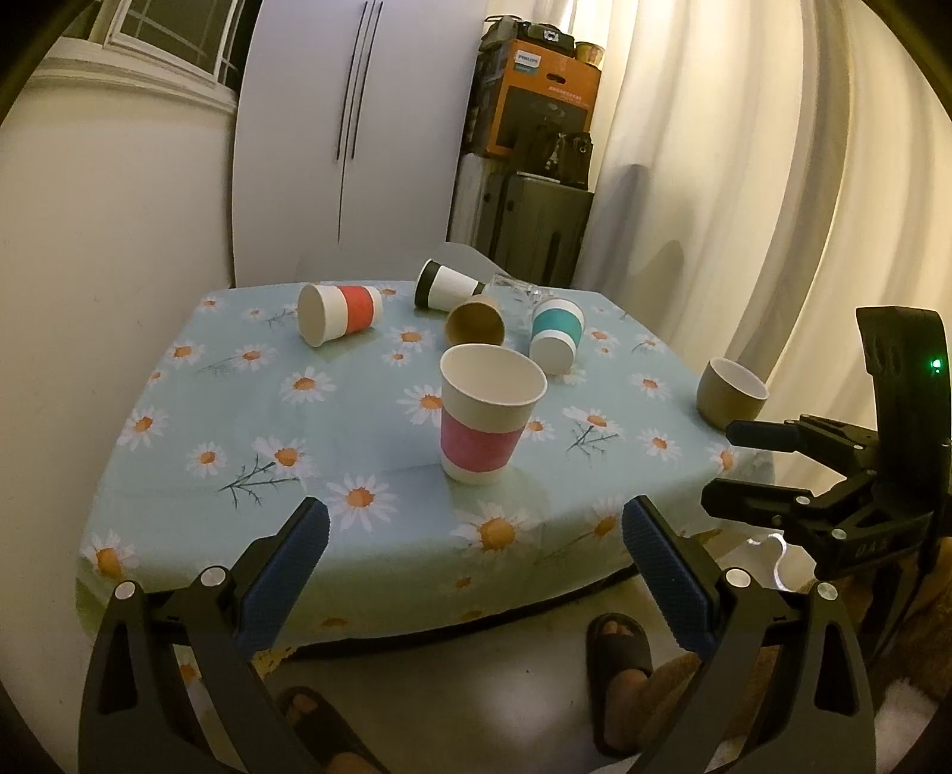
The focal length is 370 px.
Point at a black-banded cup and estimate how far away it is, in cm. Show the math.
Pixel: (444, 286)
Opposite edges: (438, 311), (456, 271)
Size in pixels = sqrt((456 - 438)^2 + (311 - 271)^2) = 44 px
Real size: about 6.4 cm
Depth = focal length * real size / size in pixels = 370 * 6.4 / 44 = 53.8 cm
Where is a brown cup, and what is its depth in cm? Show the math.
Pixel: (476, 322)
Opposite edges: (445, 322), (502, 321)
Size in pixels = sqrt((502 - 445)^2 + (322 - 321)^2) = 57 px
Real size: about 6.7 cm
Depth = focal length * real size / size in pixels = 370 * 6.7 / 57 = 43.5 cm
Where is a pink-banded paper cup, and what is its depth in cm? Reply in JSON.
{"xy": [485, 414], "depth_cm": 23.1}
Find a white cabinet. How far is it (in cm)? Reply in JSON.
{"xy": [351, 137], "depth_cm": 117.3}
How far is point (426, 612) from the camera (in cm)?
27.1
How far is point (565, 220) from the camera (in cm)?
120.5
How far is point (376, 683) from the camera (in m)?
0.436
